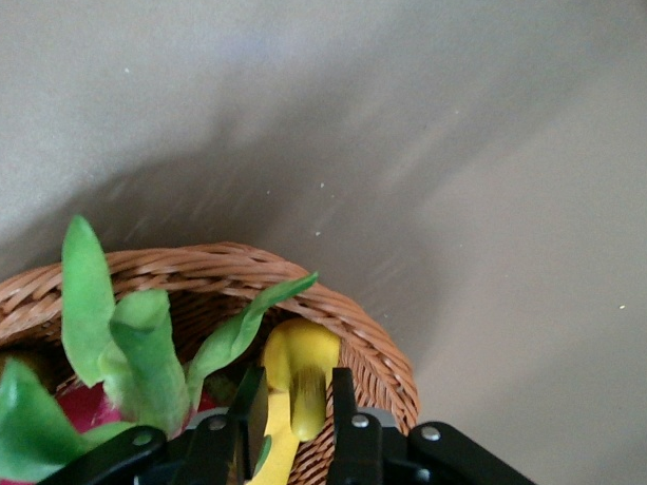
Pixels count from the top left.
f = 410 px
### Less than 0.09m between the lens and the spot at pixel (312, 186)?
no

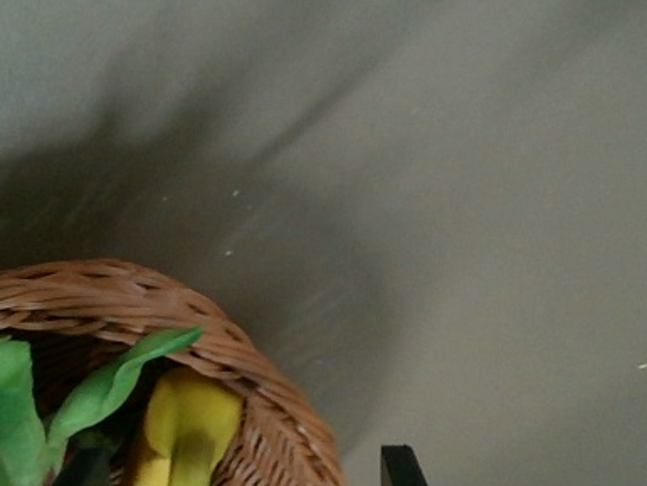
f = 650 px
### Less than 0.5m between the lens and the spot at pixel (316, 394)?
yes

